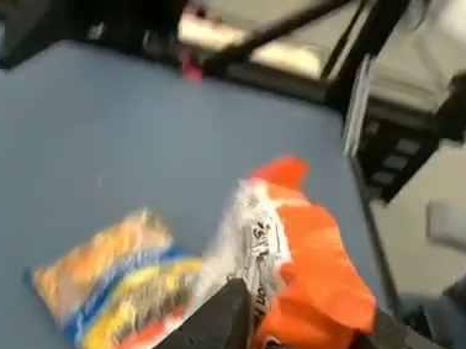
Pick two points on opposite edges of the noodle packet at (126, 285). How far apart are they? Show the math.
Physical span ≈ 11.9 cm
Opposite edges: (63, 329), (180, 249)
Apparent span = √((180 - 63)² + (329 - 249)²) = 142 px
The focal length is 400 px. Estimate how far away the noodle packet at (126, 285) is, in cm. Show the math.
Depth = focal length · physical span / apparent span = 400 · 11.9 / 142 = 33.5 cm
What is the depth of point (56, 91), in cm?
51.2
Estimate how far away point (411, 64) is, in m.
2.968
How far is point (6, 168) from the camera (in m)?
0.419
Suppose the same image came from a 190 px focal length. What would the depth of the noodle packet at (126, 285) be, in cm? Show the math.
Depth = focal length · physical span / apparent span = 190 · 11.9 / 142 = 15.9 cm
